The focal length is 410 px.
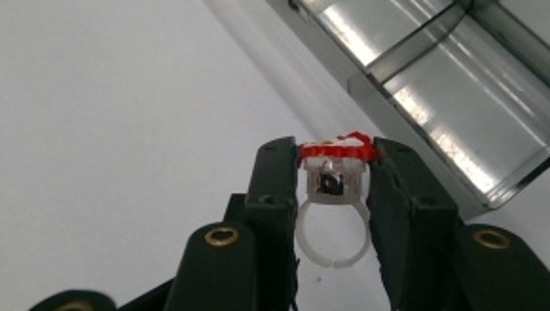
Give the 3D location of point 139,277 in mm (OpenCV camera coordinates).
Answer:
(-53, 48, 166)

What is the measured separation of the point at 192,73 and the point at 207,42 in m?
0.016

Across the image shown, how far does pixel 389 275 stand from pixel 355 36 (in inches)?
4.79

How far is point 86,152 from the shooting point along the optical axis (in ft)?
0.612

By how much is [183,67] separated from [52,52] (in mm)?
71

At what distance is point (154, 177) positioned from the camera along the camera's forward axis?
17.7 cm

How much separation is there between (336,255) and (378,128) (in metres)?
0.051

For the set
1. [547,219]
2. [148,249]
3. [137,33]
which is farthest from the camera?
[137,33]

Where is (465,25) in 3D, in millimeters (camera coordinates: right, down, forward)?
(79, -54, 164)

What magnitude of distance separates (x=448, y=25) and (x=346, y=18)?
1.71 inches

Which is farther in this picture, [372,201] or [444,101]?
[444,101]

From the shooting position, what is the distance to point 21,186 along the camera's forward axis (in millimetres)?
188

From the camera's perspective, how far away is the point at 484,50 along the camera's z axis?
0.161 m

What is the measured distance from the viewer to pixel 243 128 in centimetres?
17.5

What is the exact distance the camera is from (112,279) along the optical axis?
168 mm

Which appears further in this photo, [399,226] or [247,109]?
[247,109]

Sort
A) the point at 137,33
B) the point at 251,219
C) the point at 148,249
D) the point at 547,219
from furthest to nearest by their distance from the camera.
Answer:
the point at 137,33
the point at 148,249
the point at 547,219
the point at 251,219

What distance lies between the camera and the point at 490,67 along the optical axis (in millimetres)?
160

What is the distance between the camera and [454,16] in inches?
6.17

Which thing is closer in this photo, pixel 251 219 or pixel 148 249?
pixel 251 219

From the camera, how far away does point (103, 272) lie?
16.9cm

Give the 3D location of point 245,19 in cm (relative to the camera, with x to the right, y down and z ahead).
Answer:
(-1.3, -6.3, 19.0)
